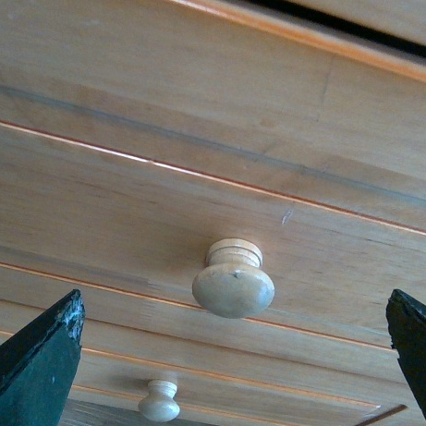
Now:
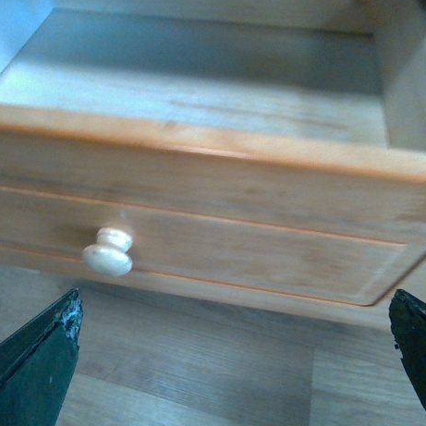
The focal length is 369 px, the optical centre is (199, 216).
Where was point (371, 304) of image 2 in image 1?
out of view
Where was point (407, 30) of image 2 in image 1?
out of view
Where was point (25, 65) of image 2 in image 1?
out of view
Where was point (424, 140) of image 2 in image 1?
out of view
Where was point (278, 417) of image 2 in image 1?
out of view
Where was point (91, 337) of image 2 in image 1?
out of view
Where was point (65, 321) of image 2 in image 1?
on the gripper
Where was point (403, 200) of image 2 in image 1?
out of view
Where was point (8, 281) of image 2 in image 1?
out of view
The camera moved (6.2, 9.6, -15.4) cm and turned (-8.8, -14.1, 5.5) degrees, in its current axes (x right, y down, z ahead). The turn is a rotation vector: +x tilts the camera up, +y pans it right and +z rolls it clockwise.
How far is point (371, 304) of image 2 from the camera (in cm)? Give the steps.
Same point in image 1: out of view, so can't triangulate
Depth ≈ 20.6 cm
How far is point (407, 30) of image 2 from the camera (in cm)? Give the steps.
Same point in image 1: out of view, so can't triangulate
Depth ≈ 26.5 cm
